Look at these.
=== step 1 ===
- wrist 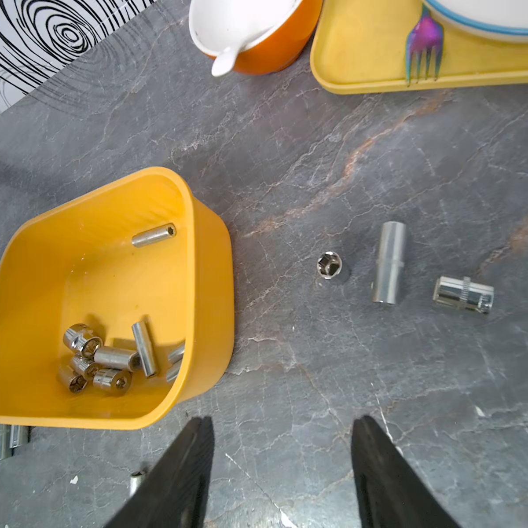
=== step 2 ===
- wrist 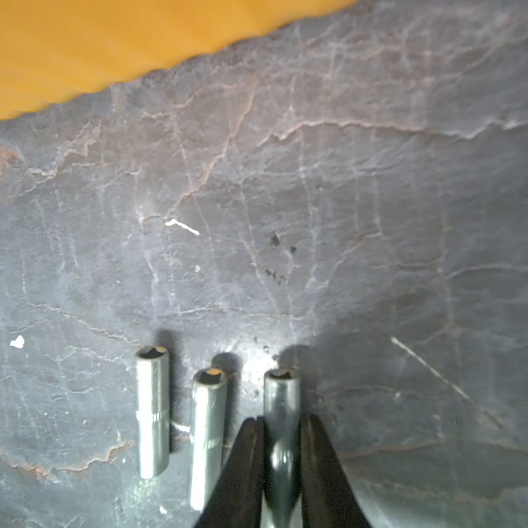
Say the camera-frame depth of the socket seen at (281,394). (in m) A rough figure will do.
~0.09 m.
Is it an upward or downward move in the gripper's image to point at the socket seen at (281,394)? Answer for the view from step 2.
Up.
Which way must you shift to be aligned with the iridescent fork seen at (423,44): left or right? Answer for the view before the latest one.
Right.
